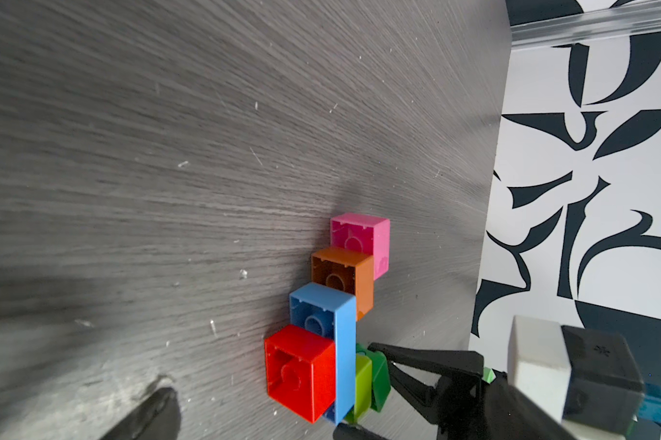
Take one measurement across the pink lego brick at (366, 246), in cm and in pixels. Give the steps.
Actual size ≈ 3.4 cm
Endpoints: (331, 245), (389, 247)
Size in the image = √((389 - 331)² + (247 - 245)²) = 58 px
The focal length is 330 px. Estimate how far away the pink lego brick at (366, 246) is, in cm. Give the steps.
Distance from the camera = focal length · actual size / size in the image = 330 · 3.4 / 58 = 19.3 cm
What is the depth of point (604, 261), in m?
0.571
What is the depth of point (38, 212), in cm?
8.7
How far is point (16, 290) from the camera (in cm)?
8.6
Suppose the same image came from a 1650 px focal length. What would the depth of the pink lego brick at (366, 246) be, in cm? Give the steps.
Distance from the camera = focal length · actual size / size in the image = 1650 · 3.4 / 58 = 96.7 cm
